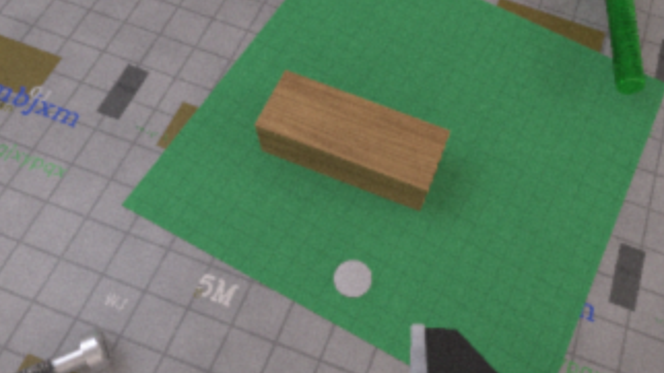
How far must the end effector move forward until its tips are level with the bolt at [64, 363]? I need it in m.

0.182 metres

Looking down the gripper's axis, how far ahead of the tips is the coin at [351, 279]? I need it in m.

0.237 metres

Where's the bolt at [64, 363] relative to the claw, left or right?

left

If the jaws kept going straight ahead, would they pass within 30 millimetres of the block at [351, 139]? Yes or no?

yes

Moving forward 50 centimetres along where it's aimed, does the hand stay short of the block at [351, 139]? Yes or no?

no

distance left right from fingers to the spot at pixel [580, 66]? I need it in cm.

17.2 centimetres right

